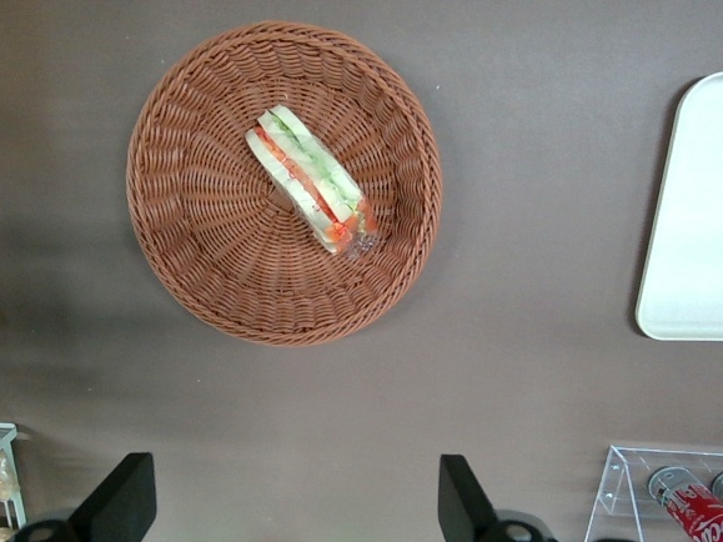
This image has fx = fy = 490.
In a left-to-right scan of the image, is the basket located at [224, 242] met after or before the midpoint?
before
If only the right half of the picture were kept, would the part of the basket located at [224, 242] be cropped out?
yes
